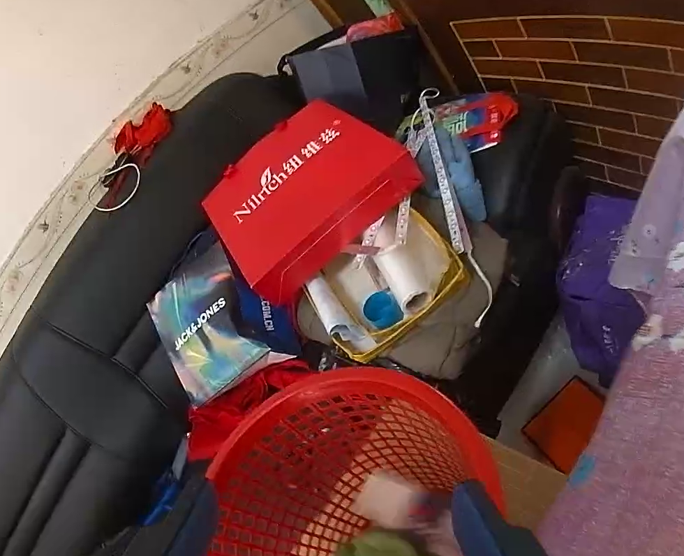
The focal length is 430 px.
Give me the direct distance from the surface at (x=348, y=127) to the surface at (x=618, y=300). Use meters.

0.613 m

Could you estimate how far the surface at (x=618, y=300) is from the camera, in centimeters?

71.5 cm

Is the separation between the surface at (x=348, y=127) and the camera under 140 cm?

yes

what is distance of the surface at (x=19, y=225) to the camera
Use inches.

36.4 in

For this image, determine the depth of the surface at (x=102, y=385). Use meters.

0.866 m

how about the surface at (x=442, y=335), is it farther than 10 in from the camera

yes

